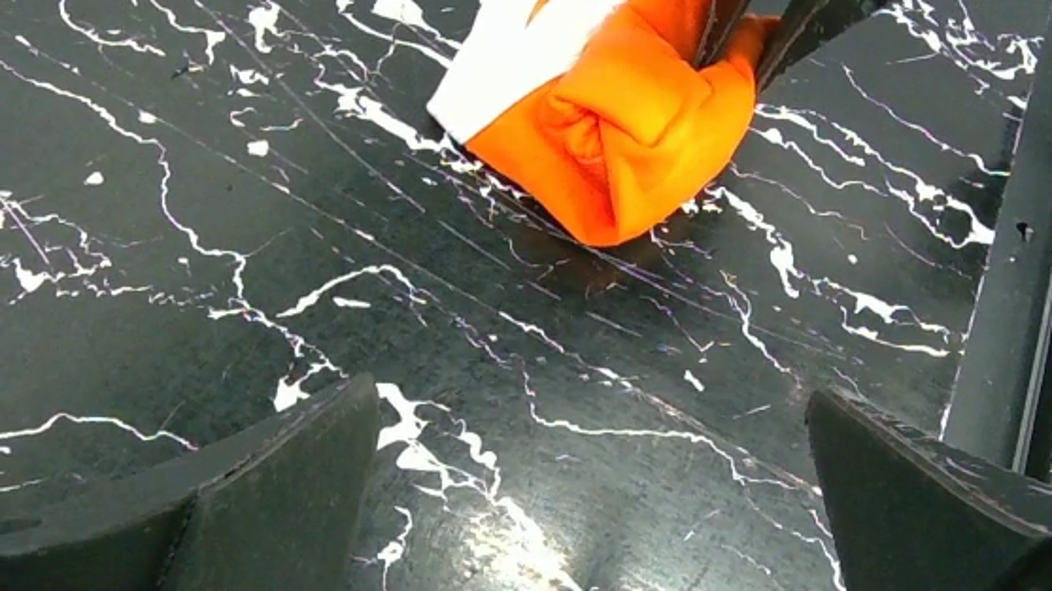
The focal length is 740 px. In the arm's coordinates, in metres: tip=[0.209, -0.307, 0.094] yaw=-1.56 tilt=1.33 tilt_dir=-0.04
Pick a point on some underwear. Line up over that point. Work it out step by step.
Underwear: at (605, 118)
Going straight down, the gripper lands at: (539, 494)
Offset right in the image ≈ 0.008 m
Offset up in the image ≈ 0.106 m
Image right, in the arm's axes = (cos(yaw), sin(yaw)) = (cos(-1.56), sin(-1.56)) = (0.011, -1.000)
Image up, in the arm's axes = (-sin(yaw), cos(yaw)) = (1.000, 0.011)
Move = offset right × image right + offset up × image up = 0.008 × (0.011, -1.000) + 0.106 × (1.000, 0.011) = (0.106, -0.007) m
Goal = tip + move = (0.209, -0.307) + (0.106, -0.007) = (0.315, -0.314) m
Length of the move = √(0.106² + (-0.007)²) = 0.106 m
Lined up before the move (within 0.02 m)? 0.106 ≥ 0.02, so no
